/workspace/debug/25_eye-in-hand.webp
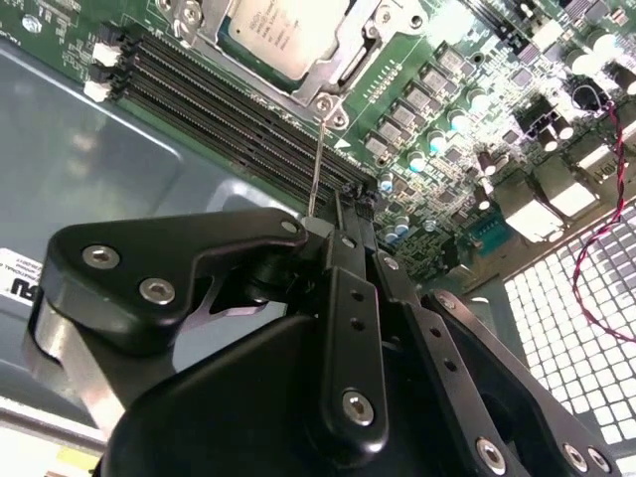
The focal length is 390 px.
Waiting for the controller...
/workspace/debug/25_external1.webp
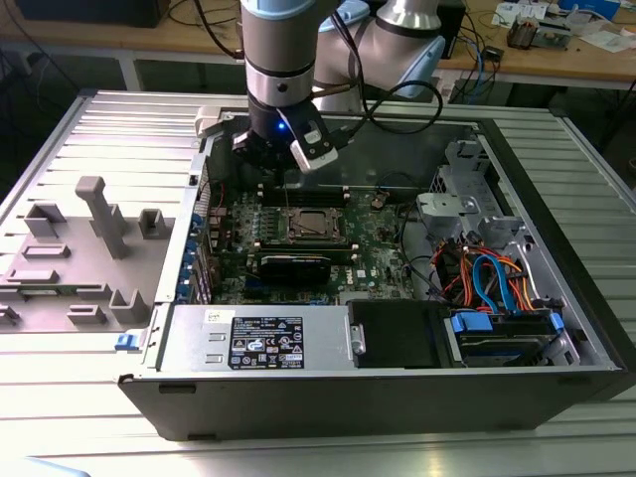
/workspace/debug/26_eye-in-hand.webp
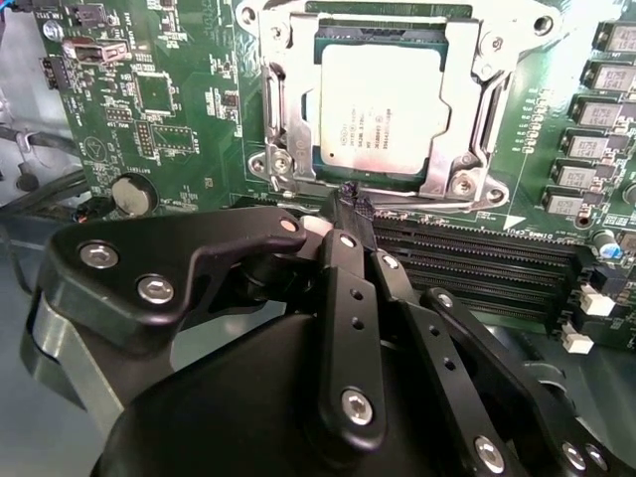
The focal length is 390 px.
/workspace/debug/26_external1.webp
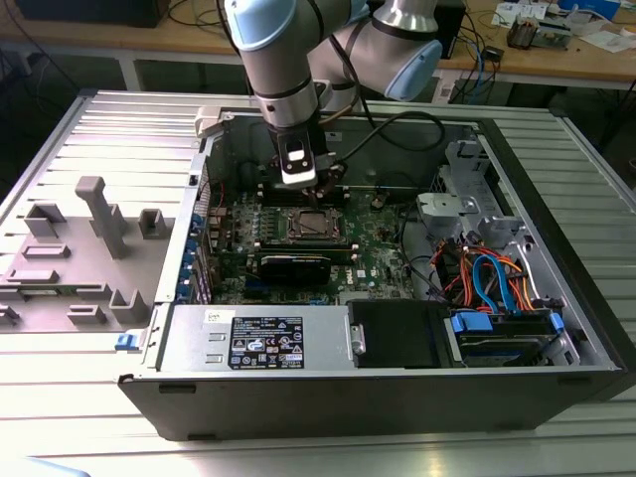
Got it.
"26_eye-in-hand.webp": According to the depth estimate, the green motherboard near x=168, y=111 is 165 millimeters from the camera.
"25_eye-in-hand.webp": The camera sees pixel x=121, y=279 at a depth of 70 millimeters.
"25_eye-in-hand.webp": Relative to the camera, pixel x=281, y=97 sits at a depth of 193 millimeters.
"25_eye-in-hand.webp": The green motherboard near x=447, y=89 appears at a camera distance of 181 millimeters.
